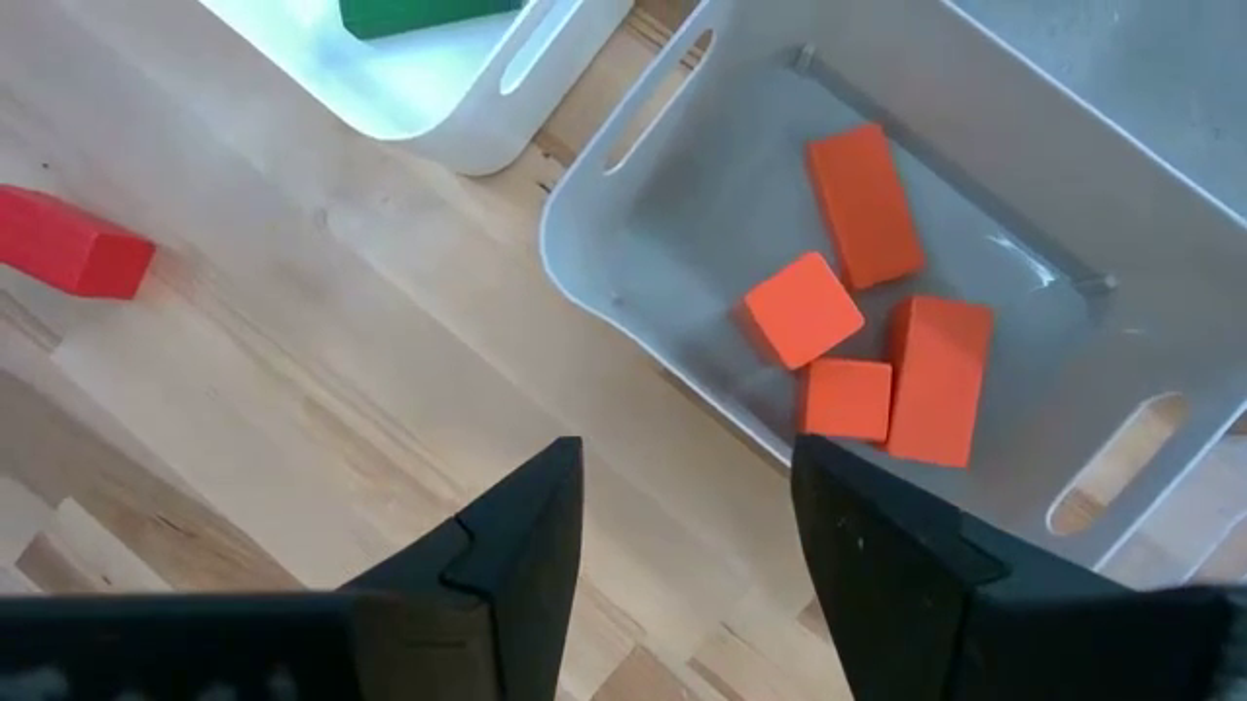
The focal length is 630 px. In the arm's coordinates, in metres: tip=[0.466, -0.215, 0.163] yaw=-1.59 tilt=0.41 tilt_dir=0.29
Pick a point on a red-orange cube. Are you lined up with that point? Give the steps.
Red-orange cube: pixel (846, 386)
Spot straight below the gripper: (708, 407)
Offset right in the image ≈ 0.052 m
Offset up in the image ≈ 0.010 m
Image right, in the arm's axes = (cos(yaw), sin(yaw)) = (cos(-1.59), sin(-1.59)) = (-0.019, -1.000)
Image up, in the arm's axes = (-sin(yaw), cos(yaw)) = (1.000, -0.019)
Move = offset right * image right + offset up * image up = 0.052 * (-0.019, -1.000) + 0.010 * (1.000, -0.019) = (0.009, -0.052) m
Goal = tip + move = (0.466, -0.215) + (0.009, -0.052) = (0.475, -0.267) m
Distance to move = sqrt(0.009^2 + (-0.052)^2) = 0.053 m
Lined up (within 0.02 m)? 0.053 >= 0.02, so no
